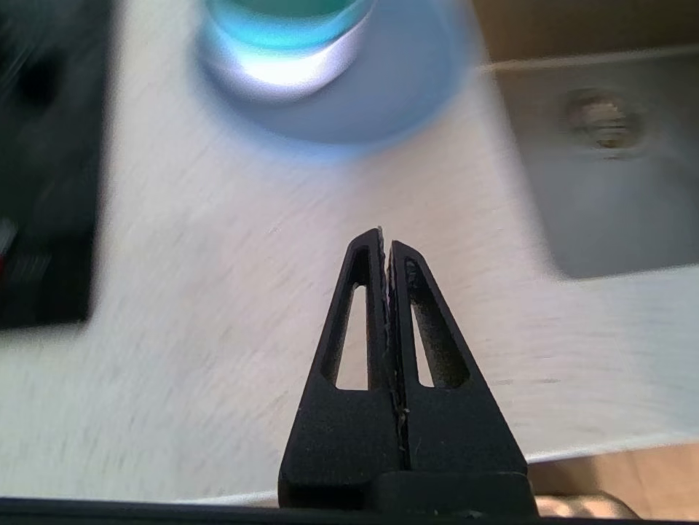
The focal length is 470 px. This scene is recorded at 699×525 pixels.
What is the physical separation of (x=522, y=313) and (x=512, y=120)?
44.2 cm

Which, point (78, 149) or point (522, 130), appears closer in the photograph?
point (78, 149)

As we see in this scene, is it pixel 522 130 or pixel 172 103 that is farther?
pixel 522 130

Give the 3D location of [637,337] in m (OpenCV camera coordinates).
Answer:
(0.184, 0.048, 0.303)

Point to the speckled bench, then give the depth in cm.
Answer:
[196,292], 30.8 cm

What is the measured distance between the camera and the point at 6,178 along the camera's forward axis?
0.348 m

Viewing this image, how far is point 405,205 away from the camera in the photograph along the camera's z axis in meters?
0.341

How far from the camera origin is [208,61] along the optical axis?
0.392 meters

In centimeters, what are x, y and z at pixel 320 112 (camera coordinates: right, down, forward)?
(-2.3, -12.1, 38.2)

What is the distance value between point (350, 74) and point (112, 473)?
1.115ft

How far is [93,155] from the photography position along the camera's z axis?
0.358m

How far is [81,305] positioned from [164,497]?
0.132 metres

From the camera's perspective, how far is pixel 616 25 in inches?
26.23

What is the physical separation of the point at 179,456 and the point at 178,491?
0.018 metres

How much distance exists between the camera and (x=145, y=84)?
392mm

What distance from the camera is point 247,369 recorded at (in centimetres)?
28.7

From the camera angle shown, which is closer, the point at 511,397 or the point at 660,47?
the point at 511,397

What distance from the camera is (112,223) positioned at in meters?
0.330
